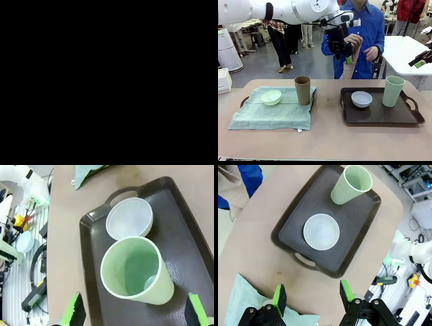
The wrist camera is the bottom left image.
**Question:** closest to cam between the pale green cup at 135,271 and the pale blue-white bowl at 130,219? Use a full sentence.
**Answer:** Of the two, the pale green cup at 135,271 and the pale blue-white bowl at 130,219, the one nearest the camera is the pale green cup.

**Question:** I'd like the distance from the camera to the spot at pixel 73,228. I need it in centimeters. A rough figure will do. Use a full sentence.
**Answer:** In camera coordinates, the spot at pixel 73,228 has a depth of 58 cm.

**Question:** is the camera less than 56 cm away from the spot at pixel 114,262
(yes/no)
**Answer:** yes

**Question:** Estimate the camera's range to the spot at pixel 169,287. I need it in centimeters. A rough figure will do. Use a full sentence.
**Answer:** Along the camera's viewing axis, the spot at pixel 169,287 is 30 cm out.

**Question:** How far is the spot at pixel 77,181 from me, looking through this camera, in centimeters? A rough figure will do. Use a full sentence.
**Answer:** Measured from the camera, the spot at pixel 77,181 is 66 cm away.

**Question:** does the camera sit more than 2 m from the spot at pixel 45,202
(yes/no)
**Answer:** no

